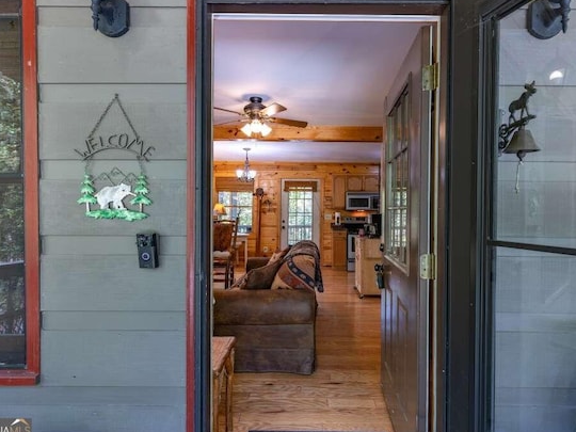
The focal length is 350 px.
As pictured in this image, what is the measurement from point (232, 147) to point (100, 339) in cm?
539

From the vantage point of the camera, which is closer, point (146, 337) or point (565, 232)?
point (565, 232)

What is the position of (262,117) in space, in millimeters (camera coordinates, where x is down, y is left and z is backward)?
(-980, 244, -3516)

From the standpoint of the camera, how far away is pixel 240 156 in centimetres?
748

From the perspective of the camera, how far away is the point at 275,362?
2.92 metres

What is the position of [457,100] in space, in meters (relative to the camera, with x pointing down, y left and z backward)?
(-0.38, -0.57, -1.14)

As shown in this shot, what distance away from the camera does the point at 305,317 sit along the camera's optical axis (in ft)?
9.47

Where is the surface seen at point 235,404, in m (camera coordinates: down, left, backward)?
(1.29, 0.35, -2.42)

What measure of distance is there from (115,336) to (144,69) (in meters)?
0.93

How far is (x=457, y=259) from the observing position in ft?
3.78

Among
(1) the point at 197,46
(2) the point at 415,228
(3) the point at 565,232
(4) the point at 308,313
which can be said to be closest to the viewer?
(3) the point at 565,232

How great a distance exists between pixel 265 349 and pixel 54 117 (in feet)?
7.51

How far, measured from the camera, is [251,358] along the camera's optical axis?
2.93m

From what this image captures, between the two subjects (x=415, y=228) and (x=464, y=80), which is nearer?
(x=464, y=80)

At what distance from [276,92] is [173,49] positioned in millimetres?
2034

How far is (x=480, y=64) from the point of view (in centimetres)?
104

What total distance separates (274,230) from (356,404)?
650 centimetres

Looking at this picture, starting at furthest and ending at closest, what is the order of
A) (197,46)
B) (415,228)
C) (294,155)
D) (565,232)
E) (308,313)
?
1. (294,155)
2. (308,313)
3. (415,228)
4. (197,46)
5. (565,232)

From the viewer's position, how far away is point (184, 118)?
4.03ft

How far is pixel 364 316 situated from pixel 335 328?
1.87 ft

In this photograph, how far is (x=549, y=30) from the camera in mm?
1024

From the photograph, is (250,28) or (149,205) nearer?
(149,205)

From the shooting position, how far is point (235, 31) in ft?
6.77
